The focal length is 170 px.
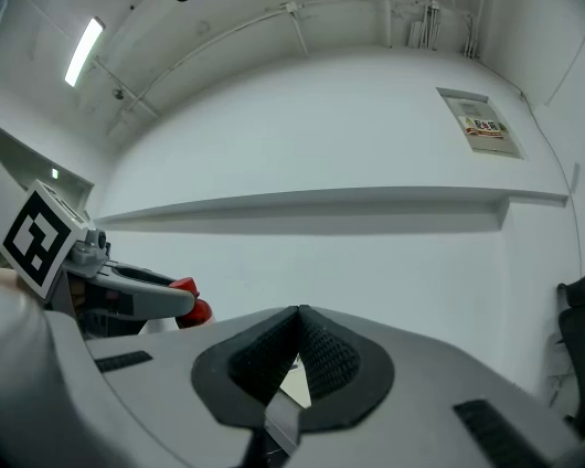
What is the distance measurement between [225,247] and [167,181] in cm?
79.7

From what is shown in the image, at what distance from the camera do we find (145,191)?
1237mm

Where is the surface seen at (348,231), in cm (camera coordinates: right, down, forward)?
(26.8, -1.2, 77.3)

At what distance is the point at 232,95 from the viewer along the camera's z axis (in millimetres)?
1219

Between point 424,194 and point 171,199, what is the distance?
59.58 inches

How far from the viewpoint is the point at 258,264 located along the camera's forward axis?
2.858 ft

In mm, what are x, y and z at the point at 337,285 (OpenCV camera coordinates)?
(202, 235, 729)

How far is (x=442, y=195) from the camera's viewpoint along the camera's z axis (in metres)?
0.601

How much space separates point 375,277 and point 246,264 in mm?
656

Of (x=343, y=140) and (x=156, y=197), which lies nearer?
(x=343, y=140)

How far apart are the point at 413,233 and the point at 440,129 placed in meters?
0.565

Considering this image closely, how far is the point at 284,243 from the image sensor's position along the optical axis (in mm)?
857

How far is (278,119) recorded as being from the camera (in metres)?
0.900

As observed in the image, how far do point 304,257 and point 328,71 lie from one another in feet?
4.532

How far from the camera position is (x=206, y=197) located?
89.7cm

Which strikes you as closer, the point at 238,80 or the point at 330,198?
the point at 330,198

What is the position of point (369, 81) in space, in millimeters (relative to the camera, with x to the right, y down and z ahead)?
(505, -1010, 789)

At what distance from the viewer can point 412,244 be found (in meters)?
0.666

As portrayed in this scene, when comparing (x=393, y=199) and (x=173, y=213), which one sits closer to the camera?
(x=393, y=199)

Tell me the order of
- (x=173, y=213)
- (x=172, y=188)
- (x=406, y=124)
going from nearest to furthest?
(x=406, y=124), (x=172, y=188), (x=173, y=213)

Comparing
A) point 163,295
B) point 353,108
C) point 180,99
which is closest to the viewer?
point 163,295

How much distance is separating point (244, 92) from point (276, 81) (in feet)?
1.015

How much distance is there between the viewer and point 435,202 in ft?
2.171
